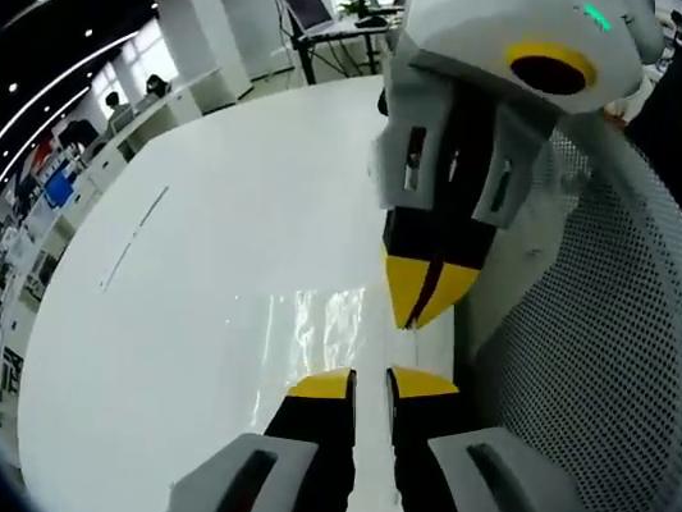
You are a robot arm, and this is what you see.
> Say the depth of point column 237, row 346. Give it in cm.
24.9
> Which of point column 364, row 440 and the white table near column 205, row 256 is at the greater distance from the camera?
white table near column 205, row 256
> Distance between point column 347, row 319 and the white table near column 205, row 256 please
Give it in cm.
22.3
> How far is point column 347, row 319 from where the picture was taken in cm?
24.0
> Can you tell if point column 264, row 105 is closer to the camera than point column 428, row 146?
no
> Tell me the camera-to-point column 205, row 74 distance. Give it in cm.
290.8
